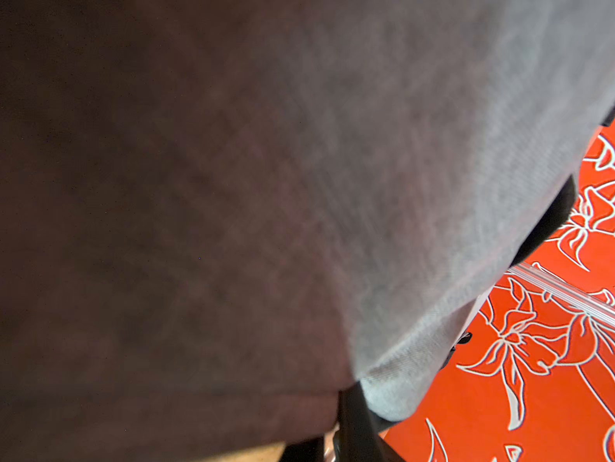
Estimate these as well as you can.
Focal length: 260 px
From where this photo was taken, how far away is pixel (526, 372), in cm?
68.6 centimeters from the camera.
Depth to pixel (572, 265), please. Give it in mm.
643 millimeters.
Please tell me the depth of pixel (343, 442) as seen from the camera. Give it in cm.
The depth is 6.2 centimeters.
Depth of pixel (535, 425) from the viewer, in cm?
Pixel (535, 425) sits about 63.0 centimeters away.
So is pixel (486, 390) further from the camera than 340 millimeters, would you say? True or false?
true
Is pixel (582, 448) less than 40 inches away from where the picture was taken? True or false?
true
